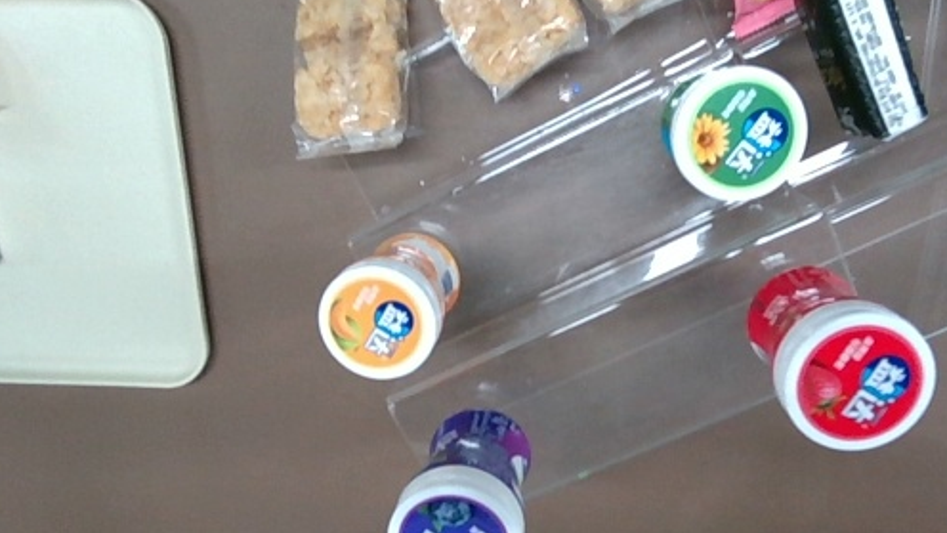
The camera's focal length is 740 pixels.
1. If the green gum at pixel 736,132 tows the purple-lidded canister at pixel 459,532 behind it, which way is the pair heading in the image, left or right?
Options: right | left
right
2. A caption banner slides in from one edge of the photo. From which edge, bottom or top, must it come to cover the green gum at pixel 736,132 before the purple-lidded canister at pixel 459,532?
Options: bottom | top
top
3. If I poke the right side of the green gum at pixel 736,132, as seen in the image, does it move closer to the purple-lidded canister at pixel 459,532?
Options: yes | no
yes
